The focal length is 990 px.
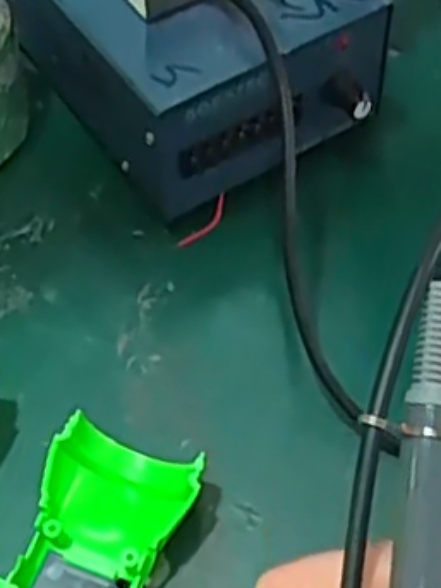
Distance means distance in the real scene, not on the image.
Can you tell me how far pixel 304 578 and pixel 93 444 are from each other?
0.417ft

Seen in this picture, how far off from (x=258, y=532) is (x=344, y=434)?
0.052 meters

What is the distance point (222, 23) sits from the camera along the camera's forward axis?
1.303ft

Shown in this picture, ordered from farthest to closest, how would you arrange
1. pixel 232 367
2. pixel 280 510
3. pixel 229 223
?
pixel 229 223 > pixel 232 367 > pixel 280 510

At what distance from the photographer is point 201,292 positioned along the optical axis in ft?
1.343

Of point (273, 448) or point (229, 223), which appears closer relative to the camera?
point (273, 448)

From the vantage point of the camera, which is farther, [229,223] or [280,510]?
[229,223]

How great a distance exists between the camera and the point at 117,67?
1.253 ft

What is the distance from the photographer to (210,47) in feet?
1.280

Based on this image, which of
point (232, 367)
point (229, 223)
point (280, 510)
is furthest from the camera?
point (229, 223)

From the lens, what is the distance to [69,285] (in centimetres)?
41.0

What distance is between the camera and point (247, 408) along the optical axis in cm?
37.8

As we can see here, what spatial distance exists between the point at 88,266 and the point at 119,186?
42mm

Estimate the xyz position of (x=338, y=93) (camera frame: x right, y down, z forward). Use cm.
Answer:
(4.9, -8.4, 41.6)

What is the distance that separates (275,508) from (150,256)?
12.6 centimetres

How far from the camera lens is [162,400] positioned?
0.375m

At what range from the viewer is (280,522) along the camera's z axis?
1.139 ft

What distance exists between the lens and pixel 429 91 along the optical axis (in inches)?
17.95

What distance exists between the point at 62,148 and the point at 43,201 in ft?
0.104

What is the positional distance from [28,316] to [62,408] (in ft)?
0.154

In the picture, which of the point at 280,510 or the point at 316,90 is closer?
the point at 280,510

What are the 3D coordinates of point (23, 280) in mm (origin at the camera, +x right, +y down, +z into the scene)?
(-83, -6, 412)

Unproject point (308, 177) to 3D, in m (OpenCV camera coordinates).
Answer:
(0.039, -0.051, 0.437)
